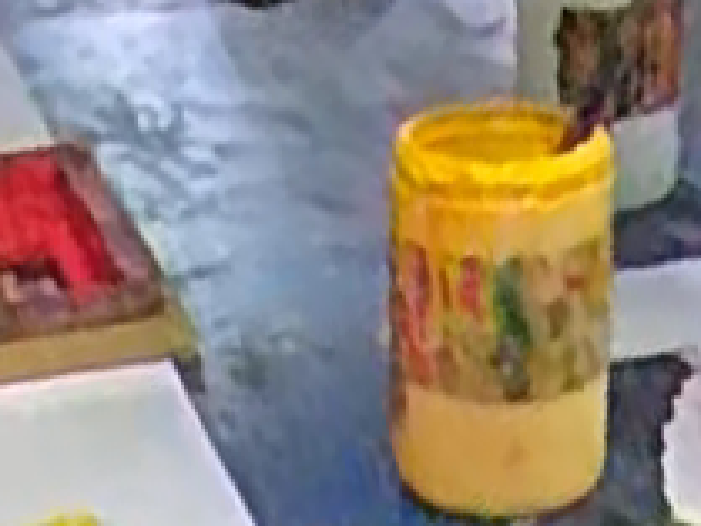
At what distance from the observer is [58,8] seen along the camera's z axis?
1833 millimetres

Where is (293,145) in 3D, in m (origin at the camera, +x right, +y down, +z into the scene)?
(-0.038, -0.078, 1.482)

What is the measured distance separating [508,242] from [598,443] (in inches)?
4.54

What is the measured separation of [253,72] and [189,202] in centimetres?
34.4

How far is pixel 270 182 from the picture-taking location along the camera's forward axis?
1451 millimetres

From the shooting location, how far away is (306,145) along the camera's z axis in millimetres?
1469

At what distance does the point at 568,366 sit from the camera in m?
0.993

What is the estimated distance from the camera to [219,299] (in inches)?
49.95

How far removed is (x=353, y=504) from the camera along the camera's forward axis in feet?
3.459

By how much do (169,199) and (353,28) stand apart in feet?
1.460

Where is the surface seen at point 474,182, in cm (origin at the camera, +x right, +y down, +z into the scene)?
(5.1, -3.4, 94.3)

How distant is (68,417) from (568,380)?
0.842ft

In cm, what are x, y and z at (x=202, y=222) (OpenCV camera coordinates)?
(-9.1, -2.5, 137.1)

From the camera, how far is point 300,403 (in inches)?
45.77

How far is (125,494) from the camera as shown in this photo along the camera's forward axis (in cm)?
101.8

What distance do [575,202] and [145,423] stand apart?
0.800 ft

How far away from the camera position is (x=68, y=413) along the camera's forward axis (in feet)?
3.609
